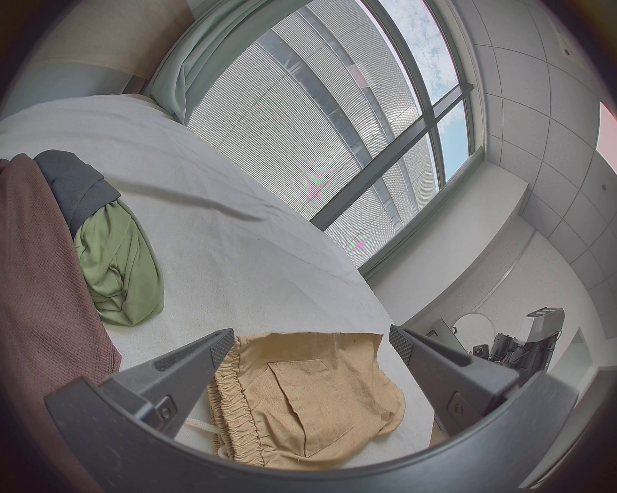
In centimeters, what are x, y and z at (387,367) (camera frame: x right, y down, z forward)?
(26.1, 39.9, 44.3)

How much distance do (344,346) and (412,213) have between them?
6.971 feet

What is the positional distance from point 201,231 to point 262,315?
0.20 metres

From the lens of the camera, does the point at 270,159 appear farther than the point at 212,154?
Yes

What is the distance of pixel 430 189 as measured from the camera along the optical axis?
70.29 inches

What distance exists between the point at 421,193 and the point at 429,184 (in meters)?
0.18

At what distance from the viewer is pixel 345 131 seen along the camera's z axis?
1.10m

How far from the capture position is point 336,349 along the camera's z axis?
0.30 m

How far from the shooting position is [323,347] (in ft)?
0.89

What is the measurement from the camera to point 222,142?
84.2cm

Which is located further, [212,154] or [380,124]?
[380,124]

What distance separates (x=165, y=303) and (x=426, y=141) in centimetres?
223.0

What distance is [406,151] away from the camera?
1.25m

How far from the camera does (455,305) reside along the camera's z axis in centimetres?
174.5

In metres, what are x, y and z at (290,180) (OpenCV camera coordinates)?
(-0.131, -0.501, 1.201)

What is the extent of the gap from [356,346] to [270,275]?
0.27 m

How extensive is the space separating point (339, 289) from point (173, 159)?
737mm

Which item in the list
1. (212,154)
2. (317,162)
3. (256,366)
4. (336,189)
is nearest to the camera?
(256,366)

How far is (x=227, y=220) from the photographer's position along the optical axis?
1.265ft

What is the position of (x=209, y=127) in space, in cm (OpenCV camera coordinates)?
(-57.6, -69.9, 74.7)

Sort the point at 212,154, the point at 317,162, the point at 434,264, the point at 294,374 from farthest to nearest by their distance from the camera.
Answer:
the point at 434,264 → the point at 317,162 → the point at 212,154 → the point at 294,374

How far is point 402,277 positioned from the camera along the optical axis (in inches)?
72.96
